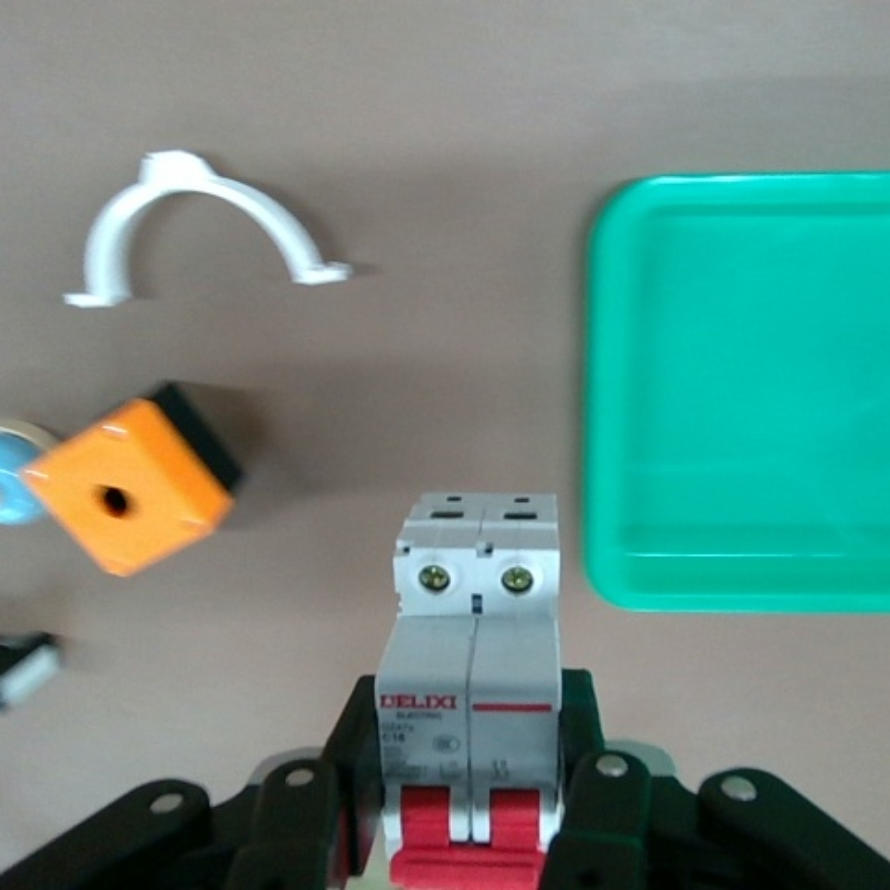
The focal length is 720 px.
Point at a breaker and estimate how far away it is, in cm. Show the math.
Pixel: (468, 681)
Endpoints: (377, 691), (560, 691)
Apparent size = 560 - 377 = 183 px
Actual size ≈ 3.5 cm
Distance from the camera = focal length * actual size / apparent size = 720 * 3.5 / 183 = 13.8 cm
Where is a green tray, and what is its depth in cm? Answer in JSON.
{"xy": [846, 375], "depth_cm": 41.5}
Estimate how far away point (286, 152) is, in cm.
37.2
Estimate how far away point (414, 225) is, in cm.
38.6
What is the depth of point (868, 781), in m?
0.559
